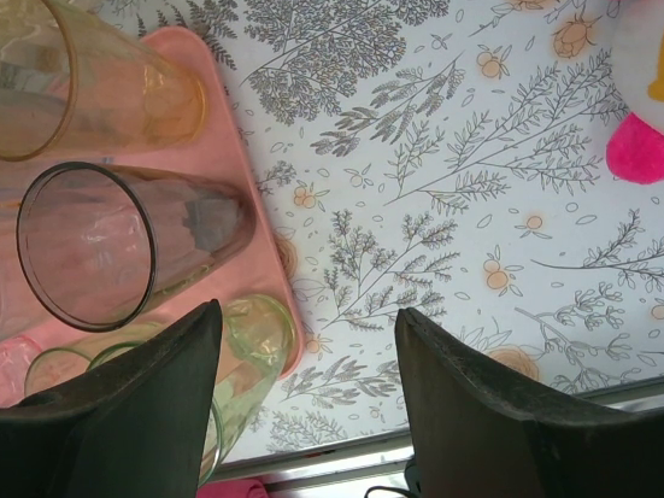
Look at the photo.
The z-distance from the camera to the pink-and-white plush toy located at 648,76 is 23 cm.
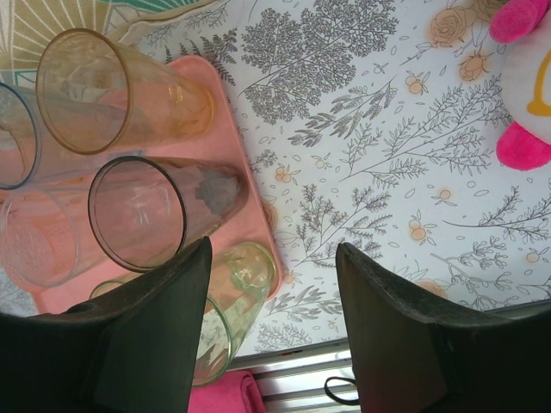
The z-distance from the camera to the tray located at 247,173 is 35 cm.
